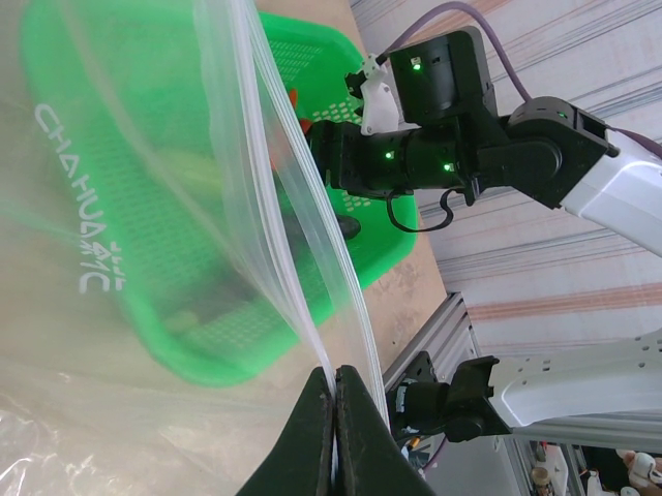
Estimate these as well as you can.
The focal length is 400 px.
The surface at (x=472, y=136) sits 31.9 cm from the camera.
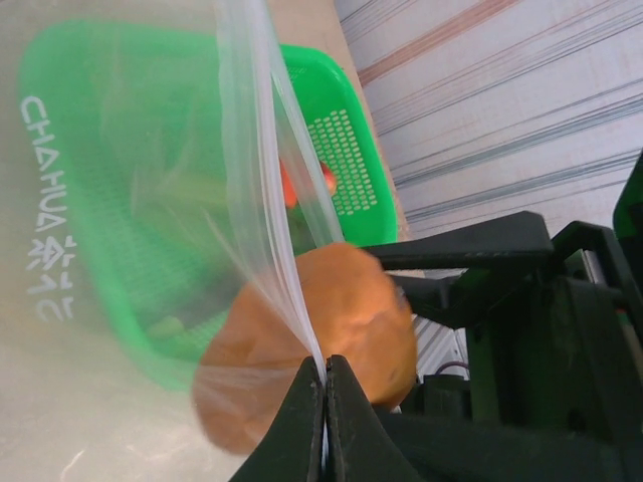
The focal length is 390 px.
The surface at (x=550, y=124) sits 62.6 cm from the camera.
